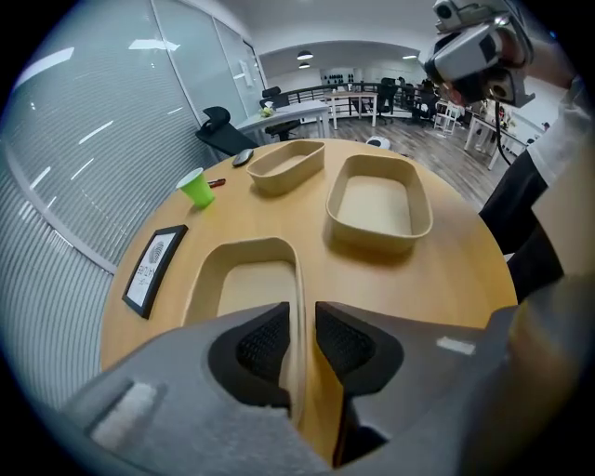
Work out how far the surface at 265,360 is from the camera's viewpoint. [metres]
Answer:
Approximately 0.07 m.
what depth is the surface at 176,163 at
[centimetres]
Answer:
It's about 66 cm away.
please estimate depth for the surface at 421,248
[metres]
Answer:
Looks like 0.14 m.
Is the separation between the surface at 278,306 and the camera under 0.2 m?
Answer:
Yes.
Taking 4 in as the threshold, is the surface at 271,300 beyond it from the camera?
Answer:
Yes.
